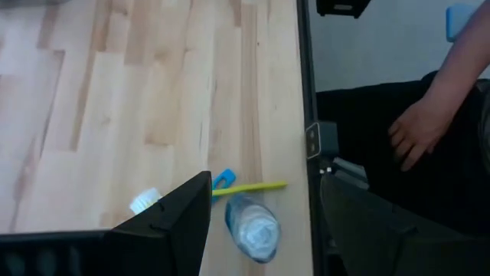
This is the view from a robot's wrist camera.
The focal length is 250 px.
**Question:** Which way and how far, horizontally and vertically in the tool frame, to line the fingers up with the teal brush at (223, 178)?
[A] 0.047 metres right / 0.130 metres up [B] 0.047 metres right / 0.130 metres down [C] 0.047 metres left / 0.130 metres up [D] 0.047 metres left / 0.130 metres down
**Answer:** D

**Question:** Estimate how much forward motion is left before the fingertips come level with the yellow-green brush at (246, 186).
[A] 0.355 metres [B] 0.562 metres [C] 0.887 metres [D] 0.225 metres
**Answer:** D

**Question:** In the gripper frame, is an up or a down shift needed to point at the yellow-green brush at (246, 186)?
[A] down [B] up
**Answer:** A

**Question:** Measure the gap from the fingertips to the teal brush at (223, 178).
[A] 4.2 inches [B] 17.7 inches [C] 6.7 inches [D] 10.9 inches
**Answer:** D

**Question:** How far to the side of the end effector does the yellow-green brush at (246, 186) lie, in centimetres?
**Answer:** 1.1 centimetres left

